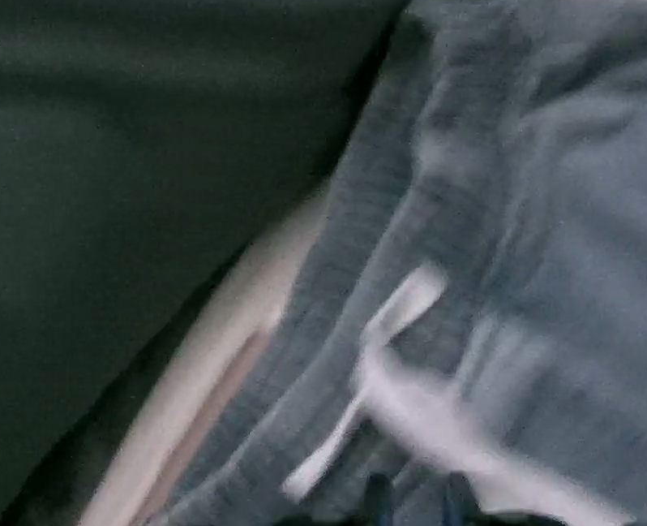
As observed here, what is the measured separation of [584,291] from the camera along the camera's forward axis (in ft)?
0.573

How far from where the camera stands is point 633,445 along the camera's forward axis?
0.501ft

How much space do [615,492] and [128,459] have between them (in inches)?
6.49

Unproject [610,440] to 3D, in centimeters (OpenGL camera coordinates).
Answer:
(8.3, -5.1, -15.6)

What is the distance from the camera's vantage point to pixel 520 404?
0.167m

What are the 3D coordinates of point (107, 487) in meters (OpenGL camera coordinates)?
(-0.082, -0.079, -0.201)

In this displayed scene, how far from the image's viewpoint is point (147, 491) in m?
0.196

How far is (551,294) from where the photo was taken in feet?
0.585

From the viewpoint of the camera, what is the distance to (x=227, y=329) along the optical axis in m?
0.212

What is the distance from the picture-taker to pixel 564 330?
0.173 m

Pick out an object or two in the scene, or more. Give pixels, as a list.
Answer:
- white drawstring [408, 374]
- dark green garment [51, 99]

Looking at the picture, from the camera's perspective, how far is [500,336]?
0.579ft
